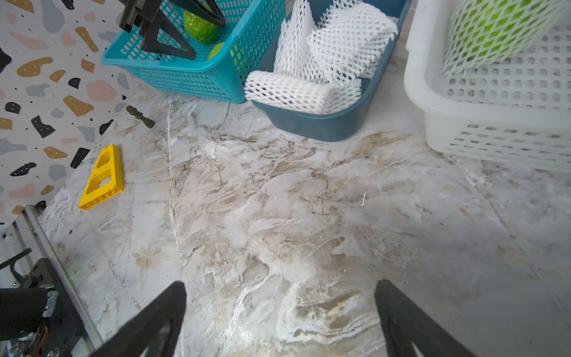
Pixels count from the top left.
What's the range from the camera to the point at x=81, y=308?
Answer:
30.5 centimetres, roughly.
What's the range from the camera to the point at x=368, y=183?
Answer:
23.4 centimetres, roughly.
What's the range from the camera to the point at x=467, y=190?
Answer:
19.9 centimetres, roughly.
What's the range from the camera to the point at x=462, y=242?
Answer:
18.5 centimetres, roughly.
